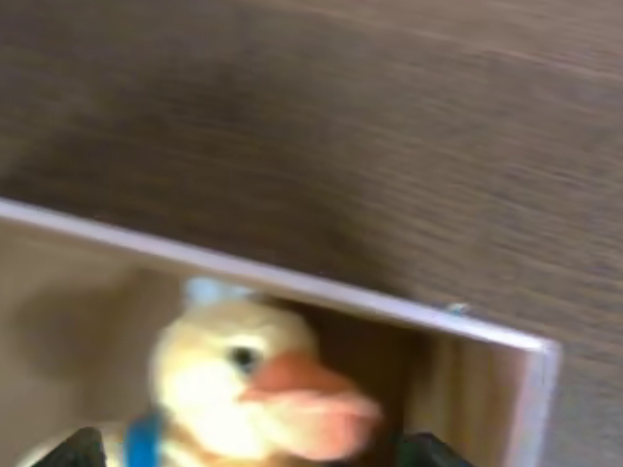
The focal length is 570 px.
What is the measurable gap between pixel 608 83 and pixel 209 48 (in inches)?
5.76

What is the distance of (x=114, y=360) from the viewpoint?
0.197 metres

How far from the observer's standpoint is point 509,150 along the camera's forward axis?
212 millimetres

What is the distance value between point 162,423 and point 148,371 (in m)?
0.050

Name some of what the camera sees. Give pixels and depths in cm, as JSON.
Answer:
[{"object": "duck", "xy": [230, 411], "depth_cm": 14.6}]

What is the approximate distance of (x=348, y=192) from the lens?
209 mm

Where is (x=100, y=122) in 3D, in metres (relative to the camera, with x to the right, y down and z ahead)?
(-0.080, -0.042, 0.211)

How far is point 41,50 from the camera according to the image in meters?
0.215

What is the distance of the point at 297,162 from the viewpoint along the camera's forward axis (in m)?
0.210

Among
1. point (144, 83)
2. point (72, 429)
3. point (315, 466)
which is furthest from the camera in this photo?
point (144, 83)

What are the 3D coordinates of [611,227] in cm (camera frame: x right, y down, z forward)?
(10.4, -0.2, 20.9)

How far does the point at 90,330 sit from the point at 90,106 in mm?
85

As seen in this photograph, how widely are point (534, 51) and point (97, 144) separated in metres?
0.165

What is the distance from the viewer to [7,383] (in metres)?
0.195

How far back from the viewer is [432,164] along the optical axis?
8.31 inches

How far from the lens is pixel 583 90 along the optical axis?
0.710 ft

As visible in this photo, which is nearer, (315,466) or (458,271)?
(315,466)

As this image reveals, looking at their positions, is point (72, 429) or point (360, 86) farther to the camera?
point (360, 86)
